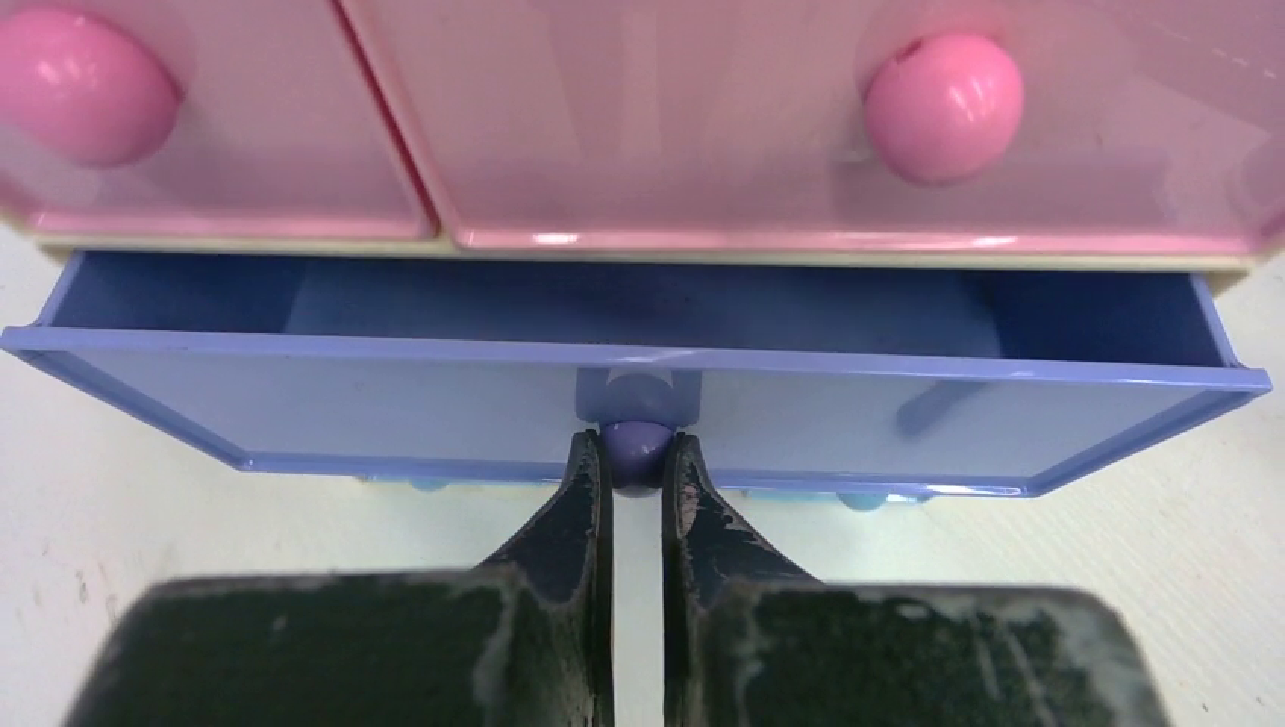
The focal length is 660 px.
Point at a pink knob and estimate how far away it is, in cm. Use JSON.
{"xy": [943, 94], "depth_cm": 7.8}
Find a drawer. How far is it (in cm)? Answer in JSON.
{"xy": [858, 379], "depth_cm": 11.5}
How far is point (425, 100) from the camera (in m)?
0.092
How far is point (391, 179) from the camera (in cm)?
10.6
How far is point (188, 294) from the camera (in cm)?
15.0
